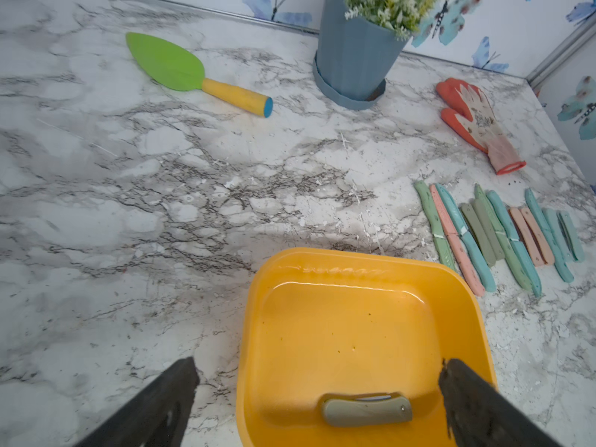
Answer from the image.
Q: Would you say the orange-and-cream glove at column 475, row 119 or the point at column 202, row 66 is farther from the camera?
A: The orange-and-cream glove at column 475, row 119
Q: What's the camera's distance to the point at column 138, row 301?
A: 25.2 cm
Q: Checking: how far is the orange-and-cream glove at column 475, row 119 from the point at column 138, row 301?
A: 60.0 cm
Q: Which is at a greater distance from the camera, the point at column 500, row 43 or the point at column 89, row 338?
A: The point at column 500, row 43
